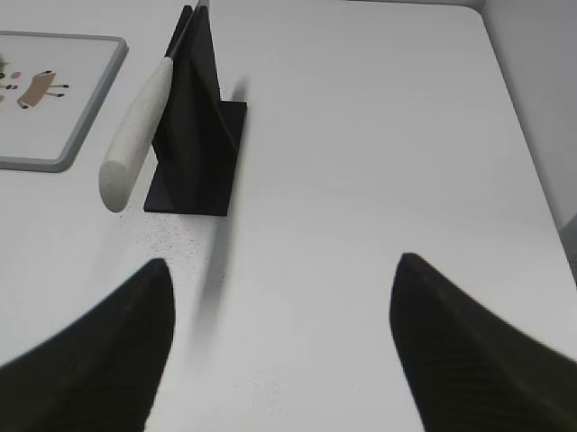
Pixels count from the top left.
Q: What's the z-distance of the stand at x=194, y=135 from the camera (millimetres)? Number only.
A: 395
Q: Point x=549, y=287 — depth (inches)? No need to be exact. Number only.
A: 15
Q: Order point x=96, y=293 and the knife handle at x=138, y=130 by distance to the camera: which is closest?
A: knife handle at x=138, y=130
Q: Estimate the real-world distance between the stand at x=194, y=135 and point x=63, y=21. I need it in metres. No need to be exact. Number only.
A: 0.36
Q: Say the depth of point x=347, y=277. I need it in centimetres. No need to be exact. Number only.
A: 38
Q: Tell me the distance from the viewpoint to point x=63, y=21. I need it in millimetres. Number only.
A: 604
